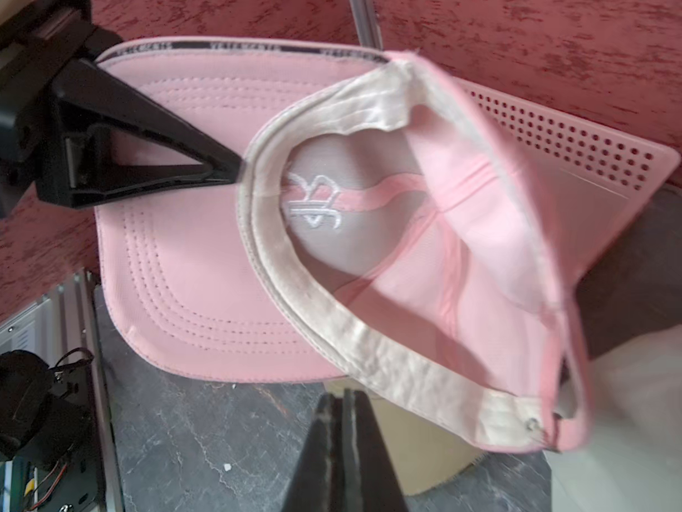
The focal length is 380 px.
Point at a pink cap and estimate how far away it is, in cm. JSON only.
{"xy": [369, 262], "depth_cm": 23.5}
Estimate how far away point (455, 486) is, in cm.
33.8
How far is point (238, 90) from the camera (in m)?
0.160
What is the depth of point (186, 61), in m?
0.151
